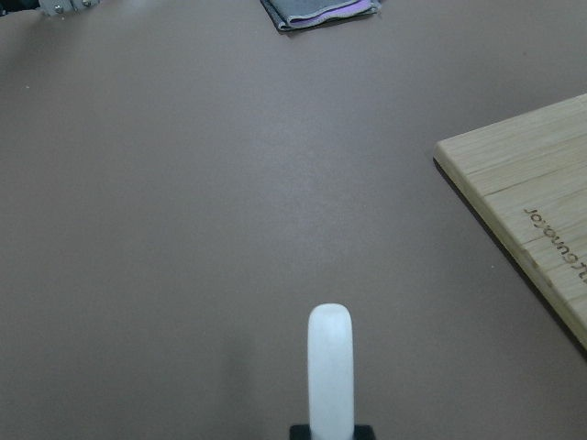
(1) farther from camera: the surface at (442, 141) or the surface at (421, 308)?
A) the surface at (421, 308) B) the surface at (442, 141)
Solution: B
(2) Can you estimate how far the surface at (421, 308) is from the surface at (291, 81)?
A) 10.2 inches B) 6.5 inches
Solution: A
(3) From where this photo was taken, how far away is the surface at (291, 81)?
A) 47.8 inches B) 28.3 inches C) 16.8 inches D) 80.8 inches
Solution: C
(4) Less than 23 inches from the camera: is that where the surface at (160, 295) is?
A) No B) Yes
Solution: B
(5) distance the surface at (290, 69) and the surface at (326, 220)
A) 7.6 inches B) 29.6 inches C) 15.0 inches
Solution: A
